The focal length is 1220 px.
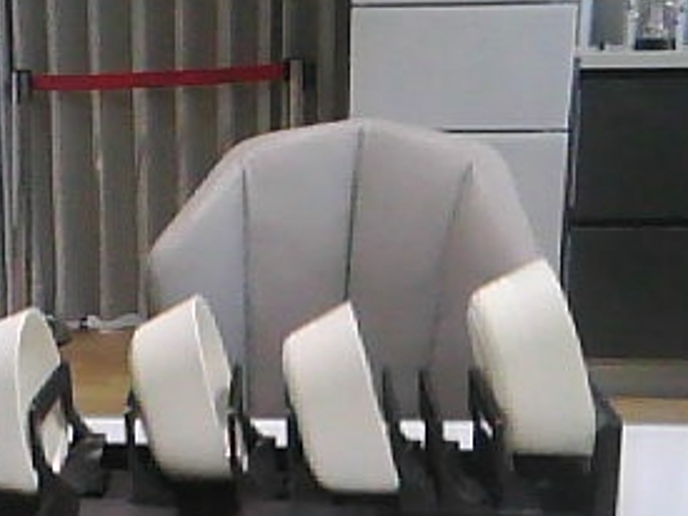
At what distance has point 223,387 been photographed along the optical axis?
773 millimetres

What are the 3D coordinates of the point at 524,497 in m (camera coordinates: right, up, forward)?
(0.104, -0.139, 0.725)

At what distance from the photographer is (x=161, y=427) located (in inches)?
27.95

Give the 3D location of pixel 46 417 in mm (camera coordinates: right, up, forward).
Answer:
(-189, -101, 764)

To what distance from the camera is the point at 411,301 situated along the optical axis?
1.539 m

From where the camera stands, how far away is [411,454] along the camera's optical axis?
783 millimetres

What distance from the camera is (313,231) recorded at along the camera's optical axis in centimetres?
158.0

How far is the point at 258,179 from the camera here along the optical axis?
5.157 ft

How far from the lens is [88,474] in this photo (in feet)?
2.448

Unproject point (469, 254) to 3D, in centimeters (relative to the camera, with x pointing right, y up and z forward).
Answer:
(14.8, 0.4, 149.6)

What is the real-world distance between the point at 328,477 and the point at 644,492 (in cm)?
22.6

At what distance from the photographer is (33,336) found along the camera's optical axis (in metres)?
0.748

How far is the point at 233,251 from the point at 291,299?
0.098 meters

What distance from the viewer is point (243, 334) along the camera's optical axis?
155.8cm
